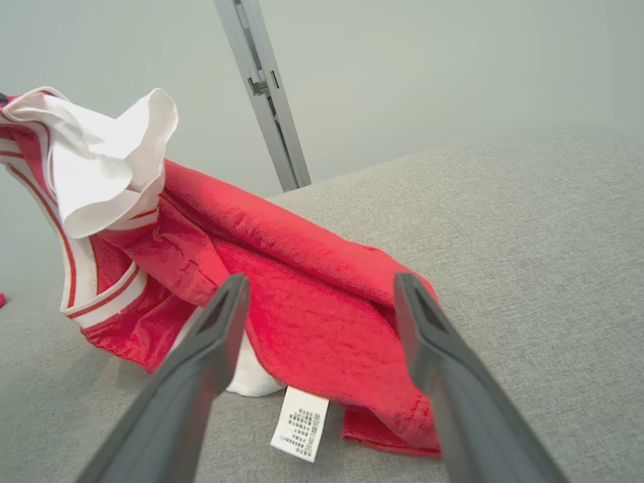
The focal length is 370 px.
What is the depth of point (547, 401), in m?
0.196
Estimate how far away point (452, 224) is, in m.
0.338
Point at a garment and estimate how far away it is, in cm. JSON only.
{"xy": [194, 231], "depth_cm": 23.7}
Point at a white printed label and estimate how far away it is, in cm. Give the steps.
Pixel: (296, 437)
Opposite edges: (279, 417), (321, 430)
Size in the image = √((321 − 279)² + (430 − 417)²) = 44 px
Real size ≈ 2.4 cm
Depth = focal length × real size ÷ size in the image = 370 × 2.4 ÷ 44 = 20.2 cm
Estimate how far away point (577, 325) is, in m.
0.223
